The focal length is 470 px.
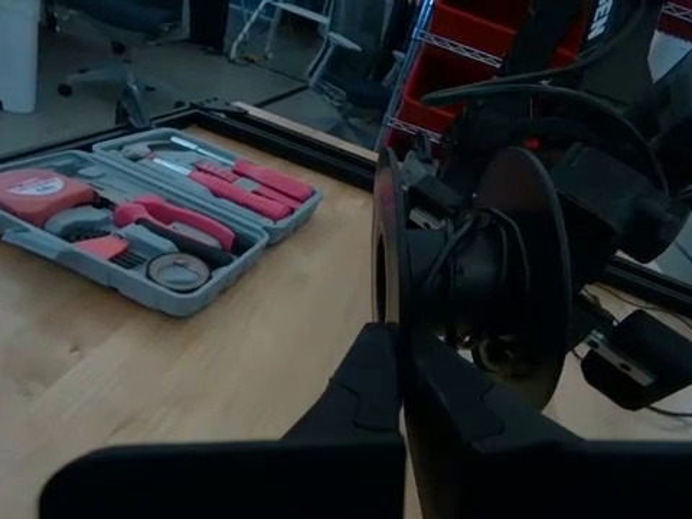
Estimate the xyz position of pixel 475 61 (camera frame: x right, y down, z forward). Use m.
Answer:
(0.455, -0.697, 1.630)

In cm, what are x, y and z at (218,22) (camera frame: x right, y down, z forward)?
(-94.5, -176.2, 349.9)

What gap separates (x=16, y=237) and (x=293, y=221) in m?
0.216

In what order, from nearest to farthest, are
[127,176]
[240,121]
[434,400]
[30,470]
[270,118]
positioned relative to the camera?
[434,400]
[30,470]
[127,176]
[240,121]
[270,118]

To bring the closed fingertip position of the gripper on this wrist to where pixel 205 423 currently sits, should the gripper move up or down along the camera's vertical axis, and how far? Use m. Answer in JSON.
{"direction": "down", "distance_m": 0.071}

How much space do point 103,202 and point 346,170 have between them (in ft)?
1.045

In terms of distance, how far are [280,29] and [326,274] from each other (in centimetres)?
454.6

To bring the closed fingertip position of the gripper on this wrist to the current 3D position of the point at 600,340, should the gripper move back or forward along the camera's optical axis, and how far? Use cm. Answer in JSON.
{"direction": "forward", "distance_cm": 15.3}

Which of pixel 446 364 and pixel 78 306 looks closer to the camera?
pixel 446 364

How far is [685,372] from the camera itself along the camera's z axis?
9.07 inches

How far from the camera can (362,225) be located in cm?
53.3

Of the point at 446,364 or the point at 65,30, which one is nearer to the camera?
the point at 446,364

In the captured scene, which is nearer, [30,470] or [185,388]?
[30,470]

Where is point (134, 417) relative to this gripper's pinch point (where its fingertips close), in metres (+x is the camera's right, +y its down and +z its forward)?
(-0.127, 0.065, 0.143)

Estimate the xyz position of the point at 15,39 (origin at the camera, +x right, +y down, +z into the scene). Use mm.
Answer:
(-1420, -945, 2043)

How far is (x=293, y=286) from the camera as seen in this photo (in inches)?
15.56

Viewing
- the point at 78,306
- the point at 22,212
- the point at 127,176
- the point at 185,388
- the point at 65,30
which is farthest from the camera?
the point at 65,30

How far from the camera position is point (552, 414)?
1.155 feet

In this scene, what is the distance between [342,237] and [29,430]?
322 mm

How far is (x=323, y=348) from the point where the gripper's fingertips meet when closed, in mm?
239

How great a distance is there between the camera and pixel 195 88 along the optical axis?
3029 mm

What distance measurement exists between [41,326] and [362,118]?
2909 millimetres

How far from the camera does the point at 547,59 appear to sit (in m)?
0.480

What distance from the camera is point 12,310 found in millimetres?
288

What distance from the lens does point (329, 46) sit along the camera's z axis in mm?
2940

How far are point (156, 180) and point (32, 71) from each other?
227.9cm

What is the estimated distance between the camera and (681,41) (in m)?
1.501
